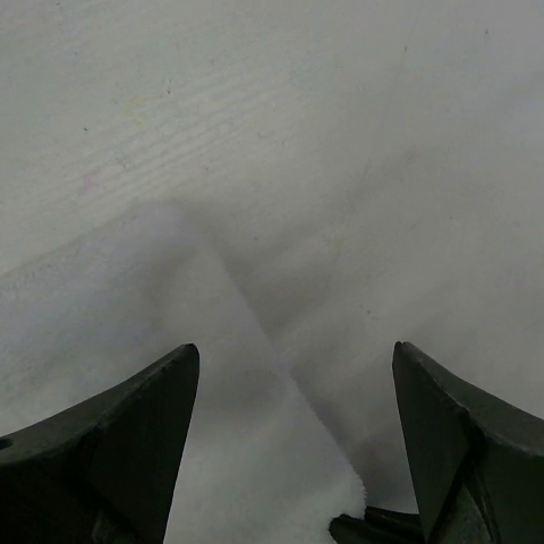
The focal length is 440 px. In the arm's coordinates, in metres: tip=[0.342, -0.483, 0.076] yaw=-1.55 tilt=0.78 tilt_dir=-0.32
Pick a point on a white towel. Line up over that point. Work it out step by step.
White towel: pixel (62, 329)
Where the gripper would land: (261, 314)
Gap right in the image ≈ -0.081 m
Gap up in the image ≈ -0.001 m
Image right, in the arm's axes = (cos(yaw), sin(yaw)) = (cos(-1.55), sin(-1.55)) = (0.021, -1.000)
Image up, in the arm's axes = (-sin(yaw), cos(yaw)) = (1.000, 0.021)
Move = gap right * image right + gap up * image up = -0.081 * (0.021, -1.000) + (-0.001) * (1.000, 0.021) = (-0.003, 0.081) m
Target = tip + move = (0.342, -0.483) + (-0.003, 0.081) = (0.339, -0.402) m
Length of the move = sqrt((-0.003)^2 + 0.081^2) = 0.081 m
Lined up before the move (within 0.02 m)? 0.081 >= 0.02, so no
